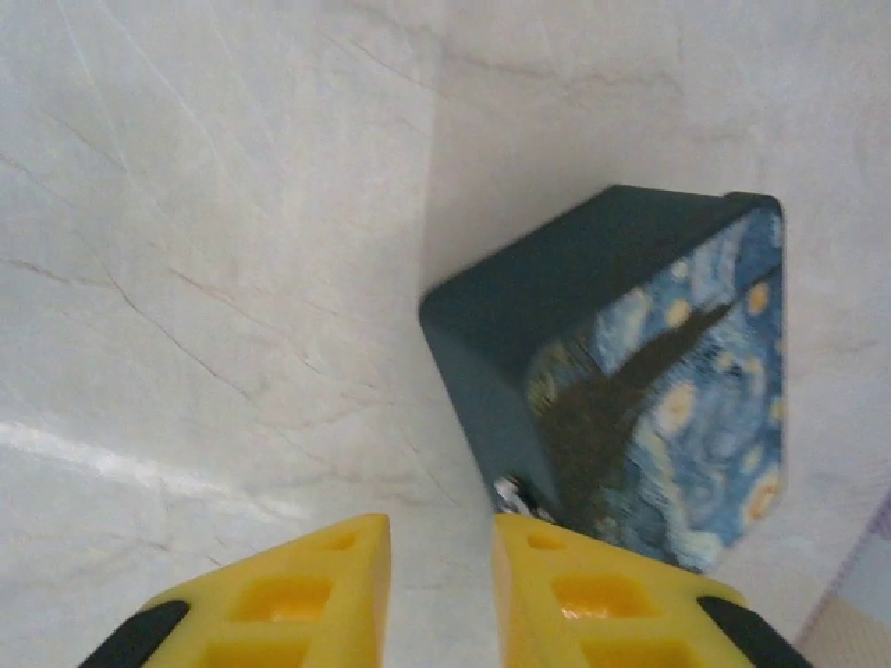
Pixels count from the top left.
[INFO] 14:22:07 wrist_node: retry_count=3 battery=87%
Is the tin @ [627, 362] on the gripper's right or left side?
Right.
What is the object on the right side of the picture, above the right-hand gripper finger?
a dark box with a swirly painting on top
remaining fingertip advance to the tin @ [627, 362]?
9.5 centimeters.
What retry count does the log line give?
3
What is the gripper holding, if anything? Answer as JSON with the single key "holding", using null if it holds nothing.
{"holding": null}
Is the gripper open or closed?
open
